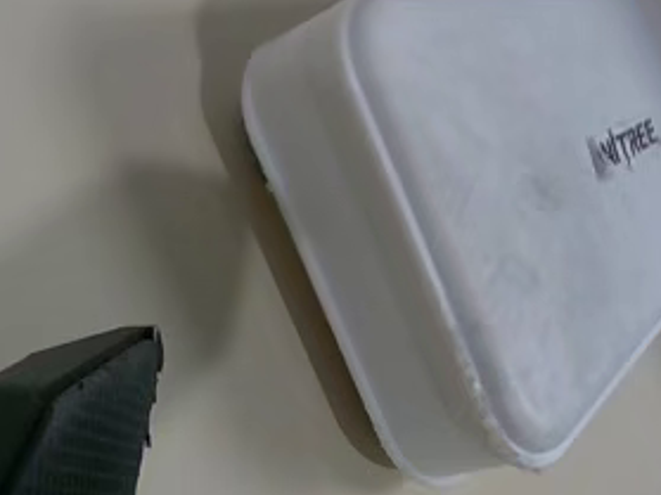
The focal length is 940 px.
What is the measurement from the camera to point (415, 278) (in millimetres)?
150

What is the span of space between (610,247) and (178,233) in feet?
0.293

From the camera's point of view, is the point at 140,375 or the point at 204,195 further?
the point at 204,195

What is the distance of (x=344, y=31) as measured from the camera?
15.0 cm

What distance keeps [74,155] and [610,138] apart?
0.394 feet

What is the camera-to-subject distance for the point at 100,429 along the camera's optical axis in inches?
3.41

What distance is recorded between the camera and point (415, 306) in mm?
151

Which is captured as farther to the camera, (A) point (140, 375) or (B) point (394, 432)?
(B) point (394, 432)

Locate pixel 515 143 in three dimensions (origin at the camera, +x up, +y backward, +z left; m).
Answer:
(0.019, -0.174, -0.035)

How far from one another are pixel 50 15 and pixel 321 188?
0.168 feet

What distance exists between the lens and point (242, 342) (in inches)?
6.51

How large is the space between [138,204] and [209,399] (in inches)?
1.35

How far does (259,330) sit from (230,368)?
0.010 metres

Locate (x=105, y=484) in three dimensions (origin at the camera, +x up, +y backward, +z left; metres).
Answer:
(-0.022, -0.089, 0.021)

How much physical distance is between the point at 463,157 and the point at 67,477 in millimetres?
98

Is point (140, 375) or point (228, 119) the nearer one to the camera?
point (140, 375)

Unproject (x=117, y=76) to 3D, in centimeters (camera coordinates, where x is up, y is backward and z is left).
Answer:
(2.9, -16.2, 3.6)

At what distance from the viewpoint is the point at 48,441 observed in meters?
0.074

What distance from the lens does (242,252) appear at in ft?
0.561

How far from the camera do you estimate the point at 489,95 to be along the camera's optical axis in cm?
17.2

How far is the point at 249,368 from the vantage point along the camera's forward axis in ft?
0.541
